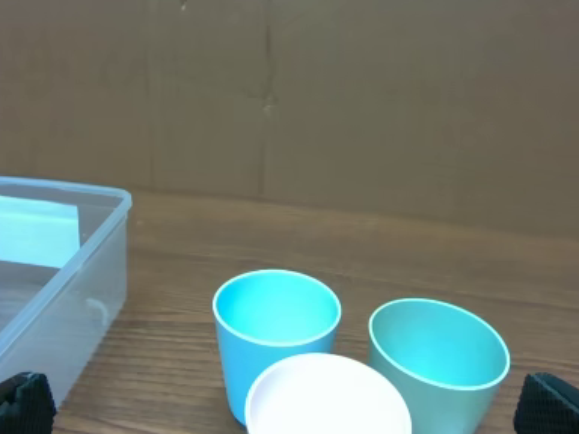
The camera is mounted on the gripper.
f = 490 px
What's the distance from the claw tips to the teal cup near 438,350, in cm? A rough figure will do. Answer in JSON.
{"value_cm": 25}
How far off is the blue cup near 276,308 from the hand's fingertips, in cm? A rough figure will do. Answer in JSON.
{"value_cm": 24}
